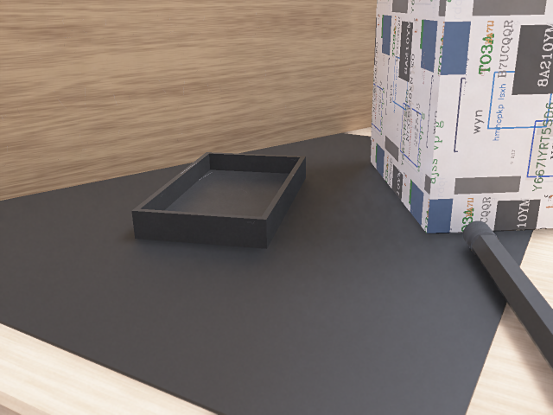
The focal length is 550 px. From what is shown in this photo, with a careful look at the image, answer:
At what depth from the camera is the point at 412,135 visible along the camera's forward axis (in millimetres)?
242

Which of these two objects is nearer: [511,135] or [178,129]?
[511,135]

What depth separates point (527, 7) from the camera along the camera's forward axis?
0.651 feet

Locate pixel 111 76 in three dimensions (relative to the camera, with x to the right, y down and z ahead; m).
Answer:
(-0.087, -0.069, 0.293)

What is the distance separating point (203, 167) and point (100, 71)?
7.3 centimetres

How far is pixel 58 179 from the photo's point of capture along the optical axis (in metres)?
0.29

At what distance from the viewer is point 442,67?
204 mm

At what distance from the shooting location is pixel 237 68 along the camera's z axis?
1.103ft

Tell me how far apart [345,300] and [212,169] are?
0.15 metres

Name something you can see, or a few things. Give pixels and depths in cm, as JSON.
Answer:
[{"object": "tray", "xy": [223, 194], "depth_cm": 27.0}]

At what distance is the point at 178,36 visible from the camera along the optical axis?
0.31 metres

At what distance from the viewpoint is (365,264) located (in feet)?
0.67

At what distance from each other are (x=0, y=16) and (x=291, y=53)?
0.17m

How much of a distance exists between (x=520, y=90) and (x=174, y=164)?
0.20 meters

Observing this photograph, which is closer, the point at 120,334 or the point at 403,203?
the point at 120,334

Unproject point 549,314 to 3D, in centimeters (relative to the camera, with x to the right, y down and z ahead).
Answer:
(7.5, 2.9, 15.2)

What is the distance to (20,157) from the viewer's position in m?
0.28

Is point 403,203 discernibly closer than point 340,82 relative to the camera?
Yes
